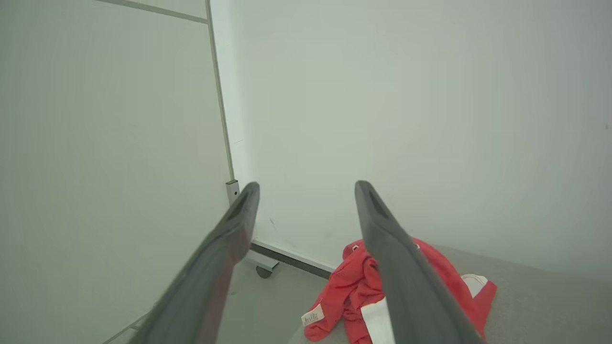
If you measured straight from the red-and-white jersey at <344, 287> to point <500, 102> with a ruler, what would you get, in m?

0.505 m

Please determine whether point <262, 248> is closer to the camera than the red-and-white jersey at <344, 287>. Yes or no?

no

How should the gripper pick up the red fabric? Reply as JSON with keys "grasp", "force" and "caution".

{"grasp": "pinch a raised fold near the middle of the pile", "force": "light but firm enough that the cloth doesn't slip", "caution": "lift slowly since loose parts will hang down, and avoid pressing the fingertips into the floor"}

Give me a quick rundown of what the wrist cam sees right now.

Two grey gripper fingers reach in from the bottom edge, with a crumpled red and white cloth item on a grey floor behind them. A plain pale wall fills the background, and a large white panel stands on the left. A caster wheel is visible near the base of the wall.

